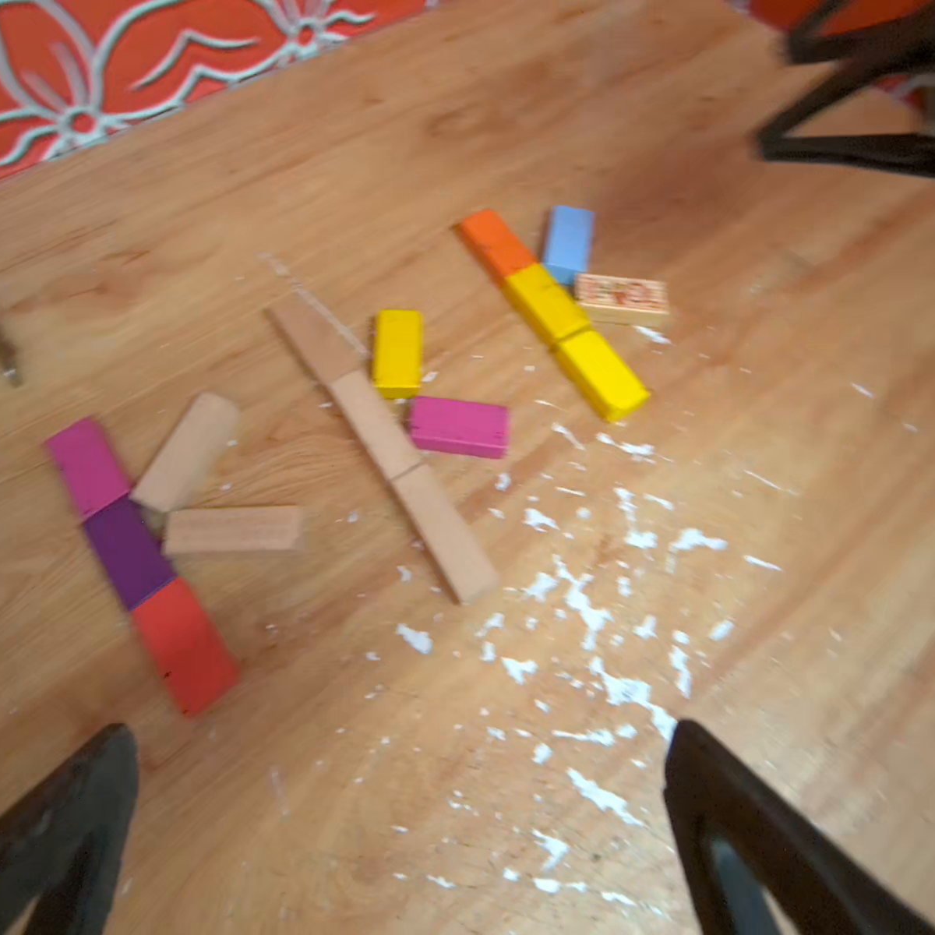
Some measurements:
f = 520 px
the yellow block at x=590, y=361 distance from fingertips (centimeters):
30
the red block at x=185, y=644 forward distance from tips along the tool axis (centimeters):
13
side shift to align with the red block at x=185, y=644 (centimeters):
11 left
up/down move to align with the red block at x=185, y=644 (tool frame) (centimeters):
12 down
